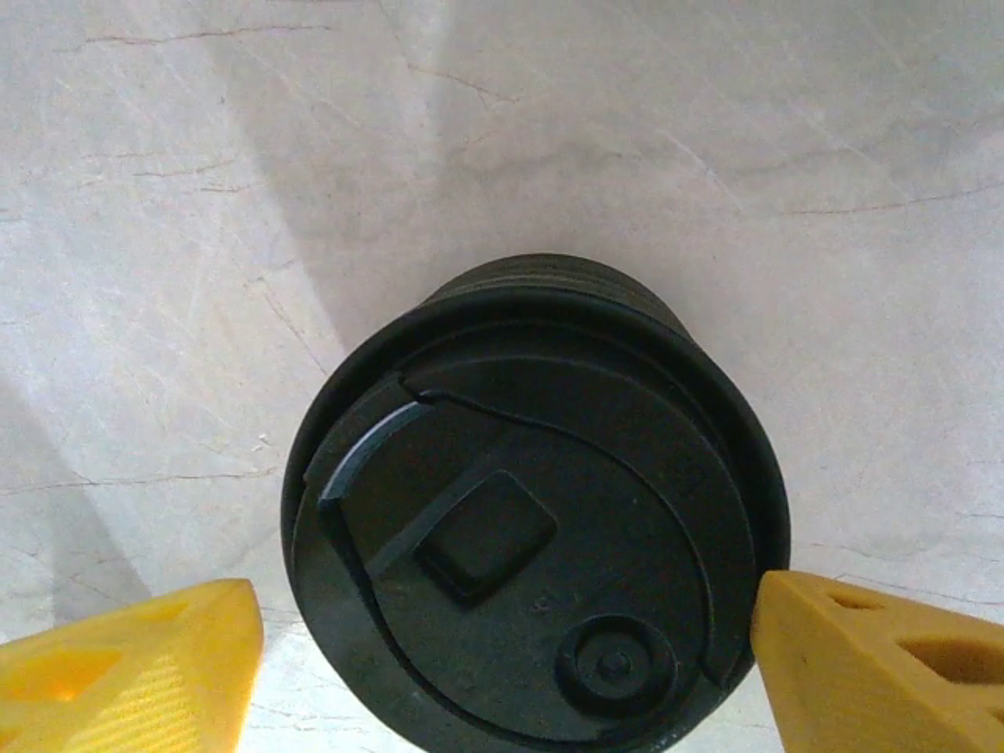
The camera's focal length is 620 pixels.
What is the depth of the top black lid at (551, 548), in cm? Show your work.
Real span: about 8.2 cm
Opposite edges: (380, 335), (693, 726)
Span in pixels = sqrt((693 - 380)^2 + (726 - 335)^2) = 501 px
Depth = focal length * real span / span in pixels = 620 * 8.2 / 501 = 10.1 cm
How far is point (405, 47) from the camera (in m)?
0.15
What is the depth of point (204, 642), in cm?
7.8
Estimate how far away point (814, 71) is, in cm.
13.8
